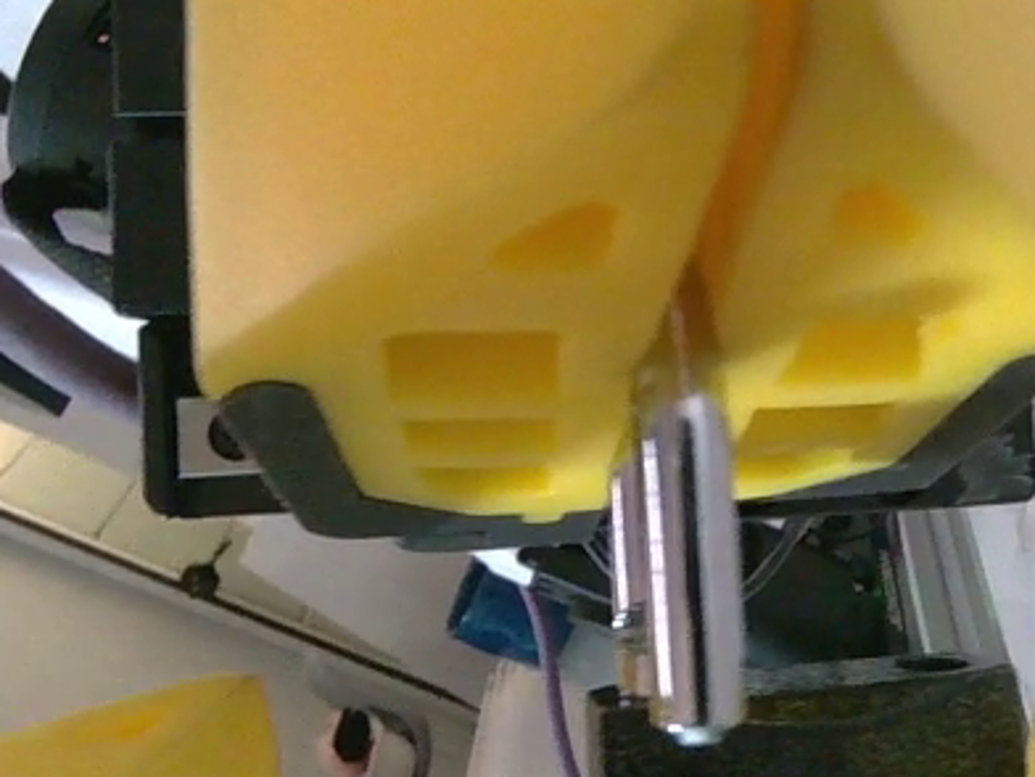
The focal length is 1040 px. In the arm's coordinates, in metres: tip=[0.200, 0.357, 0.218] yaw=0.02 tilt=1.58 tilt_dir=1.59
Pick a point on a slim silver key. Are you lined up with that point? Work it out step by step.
Slim silver key: at (669, 585)
Going straight down, the gripper lands: below the picture
Gap right in the picture: about 0.031 m
Gap up in the picture: about -0.026 m, ignoring height (the point only appears above the landing spot because of the viewpoint)
Picture right, in the arm's axes = (cos(yaw), sin(yaw)) = (cos(0.02), sin(0.02)) = (1.000, 0.020)
Picture up, in the arm's axes = (-sin(yaw), cos(yaw)) = (-0.020, 1.000)
Move = gap right * picture right + gap up * picture up = 0.031 * (1.000, 0.020) + (-0.026) * (-0.020, 1.000) = (0.032, -0.025) m
Target = tip + move = (0.200, 0.357) + (0.032, -0.025) = (0.232, 0.332) m
Length of the move = sqrt(0.032^2 + (-0.025)^2) = 0.041 m
Lined up (within 0.02 m)? 0.041 >= 0.02, so no
